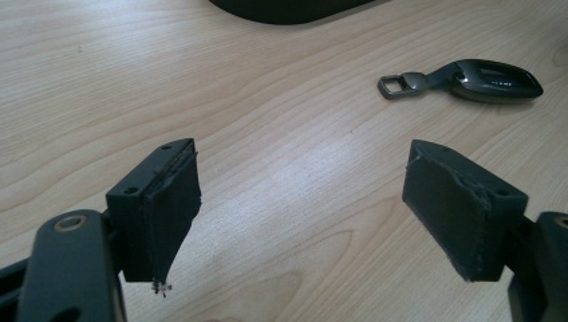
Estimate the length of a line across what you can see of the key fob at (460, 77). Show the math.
Physical size ≈ 3.3 cm
Opposite edges: (460, 59), (460, 97)
Apparent size = 97 − 59 = 38 px
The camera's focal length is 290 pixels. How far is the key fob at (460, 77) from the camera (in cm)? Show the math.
Depth = focal length × physical size / apparent size = 290 × 3.3 / 38 = 25.2 cm
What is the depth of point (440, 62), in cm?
26.9
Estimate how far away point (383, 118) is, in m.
0.219
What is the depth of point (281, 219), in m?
0.166
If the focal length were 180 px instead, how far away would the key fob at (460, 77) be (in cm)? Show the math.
Depth = focal length × physical size / apparent size = 180 × 3.3 / 38 = 15.6 cm
